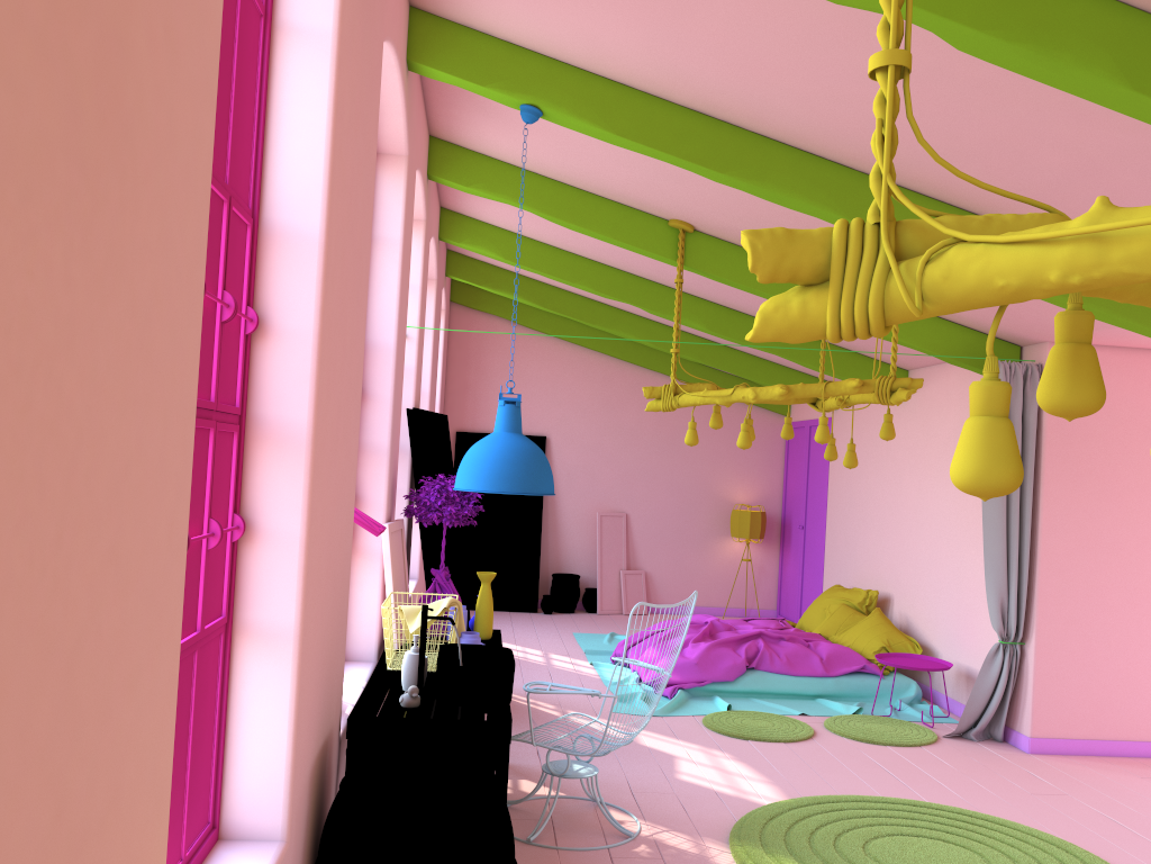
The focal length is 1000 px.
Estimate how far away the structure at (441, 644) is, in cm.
438.1
